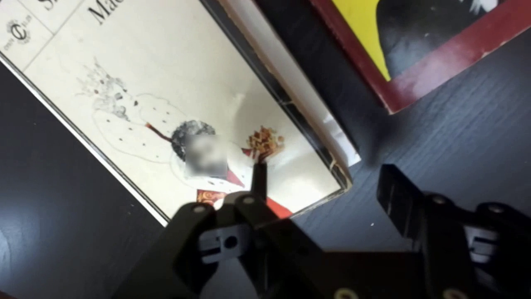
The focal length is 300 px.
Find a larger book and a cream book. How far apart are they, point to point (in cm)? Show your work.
Larger book: at (308, 99), depth ≈ 16.7 cm
Cream book: at (166, 83), depth ≈ 16.5 cm
Difference in the image plane ≈ 7.8 cm
Depth difference = 16.7 − 16.5 = 0.2 cm
Total distance = √(difference in the image plane² + depth difference²) = √(7.8² + 0.2²) = 7.8 cm
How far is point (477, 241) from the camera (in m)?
0.114
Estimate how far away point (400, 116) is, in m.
0.172
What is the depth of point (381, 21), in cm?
14.5
